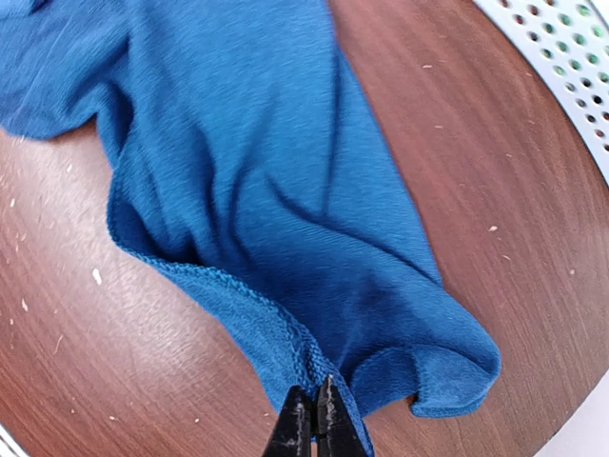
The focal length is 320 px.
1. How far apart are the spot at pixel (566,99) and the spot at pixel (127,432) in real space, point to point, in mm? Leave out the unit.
377
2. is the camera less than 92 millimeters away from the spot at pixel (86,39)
No
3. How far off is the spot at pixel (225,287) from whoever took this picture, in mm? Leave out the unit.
115
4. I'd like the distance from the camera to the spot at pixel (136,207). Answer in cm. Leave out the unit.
13.9
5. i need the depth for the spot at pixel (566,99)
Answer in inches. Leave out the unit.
6.7
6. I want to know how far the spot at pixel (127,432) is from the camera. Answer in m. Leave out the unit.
0.154
